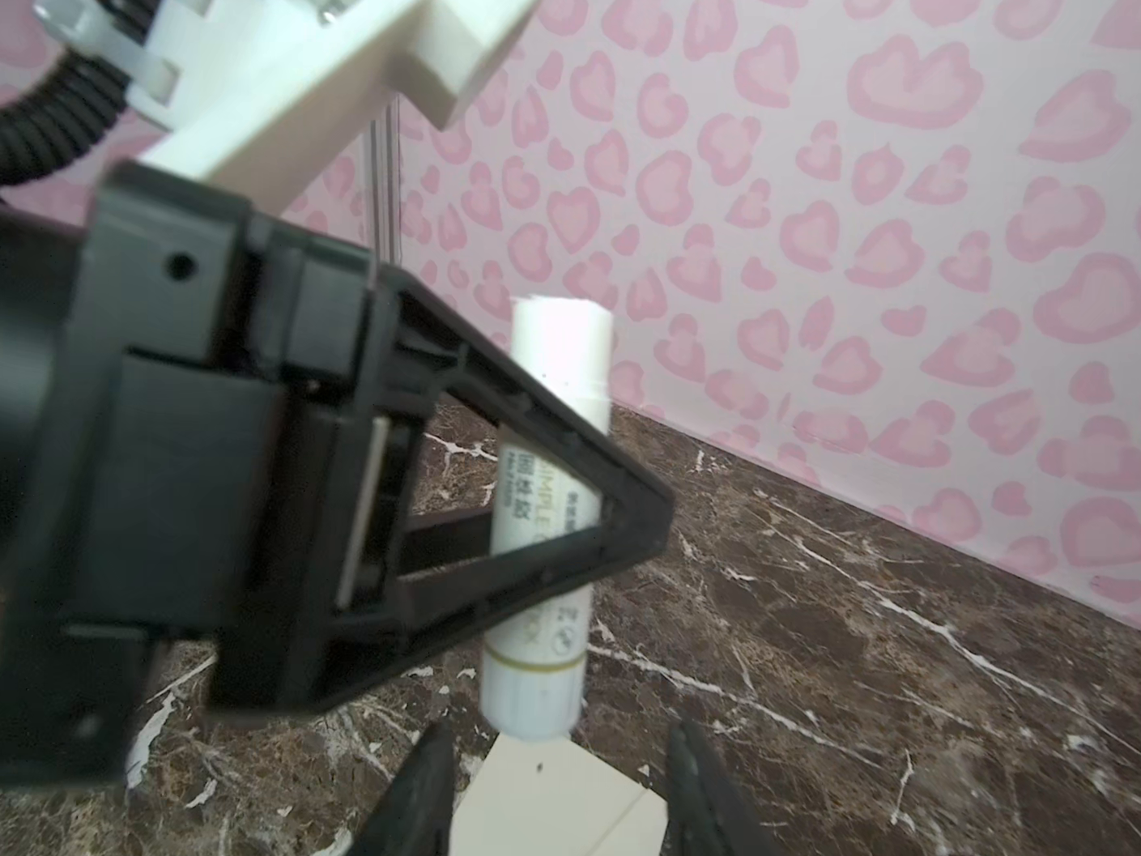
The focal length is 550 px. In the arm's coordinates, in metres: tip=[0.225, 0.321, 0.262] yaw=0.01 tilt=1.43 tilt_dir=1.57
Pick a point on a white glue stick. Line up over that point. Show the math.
White glue stick: pixel (533, 674)
Going straight down, the gripper lands: below the picture
Error right in the picture ~ -0.003 m
Error up in the picture ~ 0.017 m
Picture right, in the arm's axes = (cos(yaw), sin(yaw)) = (cos(0.01), sin(0.01)) = (1.000, 0.010)
Picture up, in the arm's axes = (-sin(yaw), cos(yaw)) = (-0.010, 1.000)
Move = error right * picture right + error up * picture up = -0.003 * (1.000, 0.010) + 0.017 * (-0.010, 1.000) = (-0.003, 0.017) m
Goal = tip + move = (0.225, 0.321) + (-0.003, 0.017) = (0.222, 0.338) m
Distance to move = sqrt((-0.003)**2 + 0.017**2) = 0.017 m
Lined up before the move (within 0.02 m)? 0.017 < 0.02, so yes
